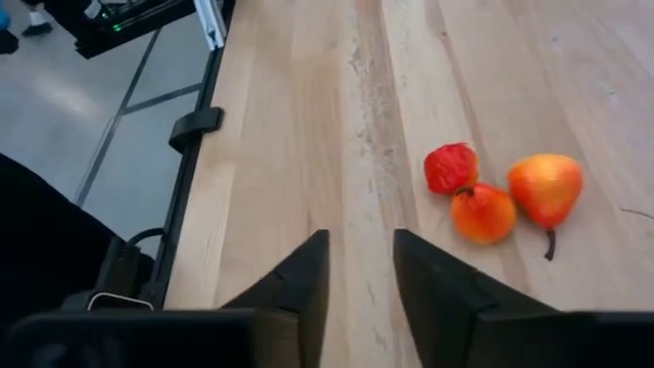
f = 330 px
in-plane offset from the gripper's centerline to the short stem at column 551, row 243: 10.0 cm to the right / 2.9 cm down
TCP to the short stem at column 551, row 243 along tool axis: 4.7 cm
